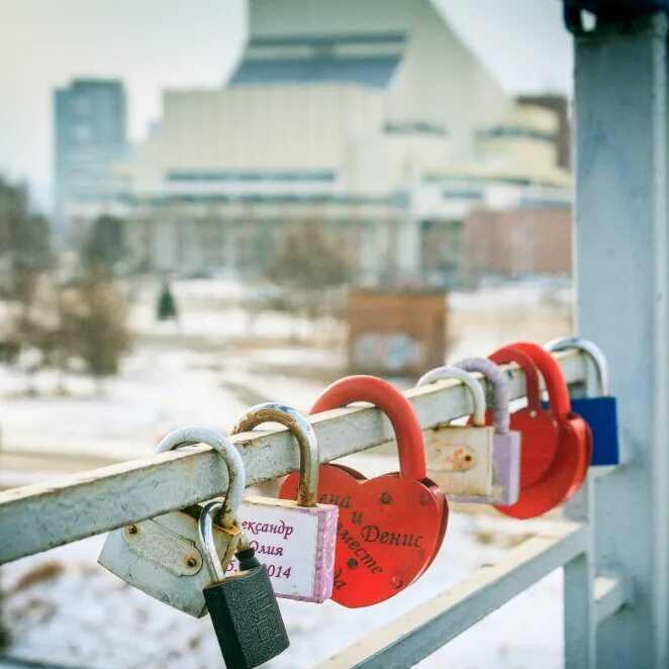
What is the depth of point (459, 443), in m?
0.710
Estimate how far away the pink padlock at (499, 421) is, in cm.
75.2
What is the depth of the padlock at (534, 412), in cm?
83.8
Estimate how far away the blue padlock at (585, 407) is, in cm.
91.6
